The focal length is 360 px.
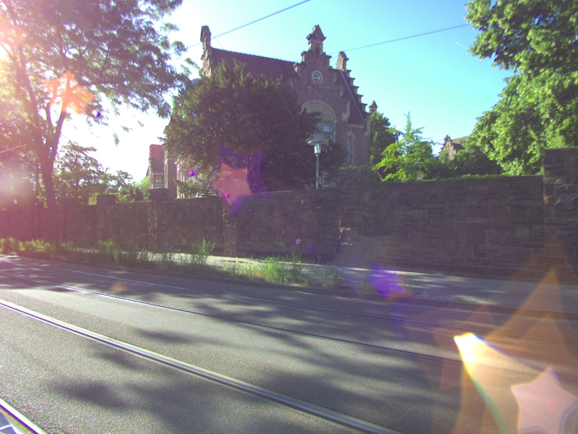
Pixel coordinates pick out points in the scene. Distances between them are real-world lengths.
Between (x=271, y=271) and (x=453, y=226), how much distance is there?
4.57 m

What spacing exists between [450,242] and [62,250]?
14757 millimetres

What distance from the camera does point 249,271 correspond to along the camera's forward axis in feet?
30.2

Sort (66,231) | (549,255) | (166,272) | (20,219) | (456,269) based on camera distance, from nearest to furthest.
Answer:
(549,255) < (456,269) < (166,272) < (66,231) < (20,219)

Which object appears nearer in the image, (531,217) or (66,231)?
(531,217)

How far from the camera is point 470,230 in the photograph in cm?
897

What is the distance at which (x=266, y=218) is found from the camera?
490 inches

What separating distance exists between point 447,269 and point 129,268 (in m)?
9.09

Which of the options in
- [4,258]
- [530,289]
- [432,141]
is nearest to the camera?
[530,289]

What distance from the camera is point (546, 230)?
322 inches

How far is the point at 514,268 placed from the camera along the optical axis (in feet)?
27.7

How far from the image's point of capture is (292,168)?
18417mm

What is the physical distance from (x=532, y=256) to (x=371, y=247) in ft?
11.8

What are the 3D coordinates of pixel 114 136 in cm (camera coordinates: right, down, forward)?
(-952, -423, 1910)

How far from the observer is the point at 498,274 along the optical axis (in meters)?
8.57

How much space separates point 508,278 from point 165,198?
1318 centimetres

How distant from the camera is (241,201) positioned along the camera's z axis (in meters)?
13.0

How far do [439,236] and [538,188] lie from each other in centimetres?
225

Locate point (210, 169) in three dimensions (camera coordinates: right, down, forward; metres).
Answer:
(-4.48, -2.64, 20.42)

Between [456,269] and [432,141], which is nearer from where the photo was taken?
[456,269]

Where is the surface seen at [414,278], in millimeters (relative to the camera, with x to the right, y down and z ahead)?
(2884, 1369, 8644)

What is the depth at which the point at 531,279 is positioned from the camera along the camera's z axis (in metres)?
8.22

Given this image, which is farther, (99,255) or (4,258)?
(4,258)
